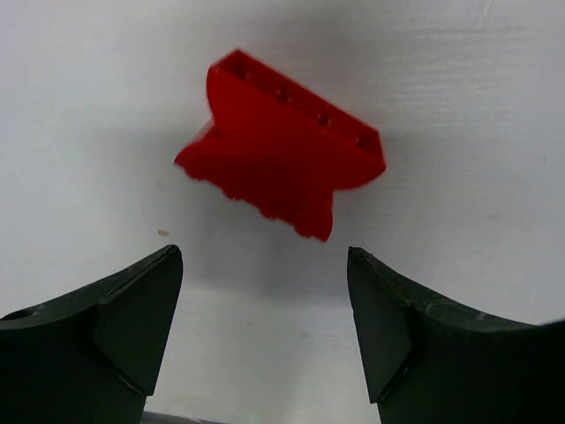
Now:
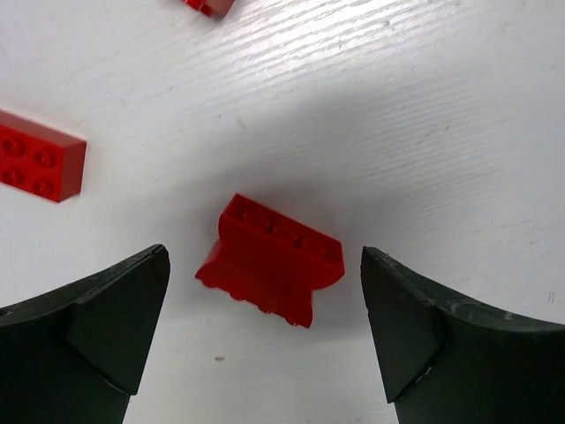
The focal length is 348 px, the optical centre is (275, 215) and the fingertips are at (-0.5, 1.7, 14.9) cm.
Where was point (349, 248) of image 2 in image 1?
[389, 139]
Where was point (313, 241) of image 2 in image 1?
[342, 124]
